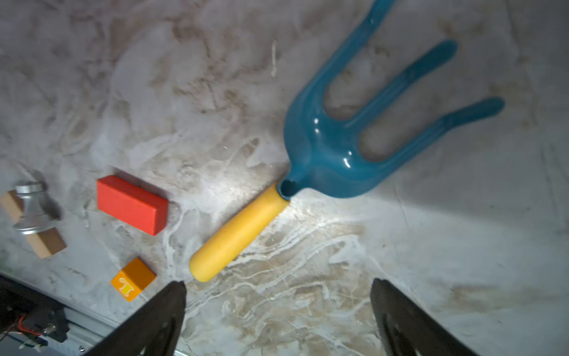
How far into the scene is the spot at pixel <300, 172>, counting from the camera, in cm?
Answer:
approximately 13.1 cm
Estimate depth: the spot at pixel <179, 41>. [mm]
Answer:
approximately 131 mm
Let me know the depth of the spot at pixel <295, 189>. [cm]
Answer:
approximately 13.4 cm
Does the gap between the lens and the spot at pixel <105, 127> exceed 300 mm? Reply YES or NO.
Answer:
NO
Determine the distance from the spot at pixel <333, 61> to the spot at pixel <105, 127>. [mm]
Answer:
approximately 187 mm
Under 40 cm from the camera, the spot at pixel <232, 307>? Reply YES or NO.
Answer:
YES
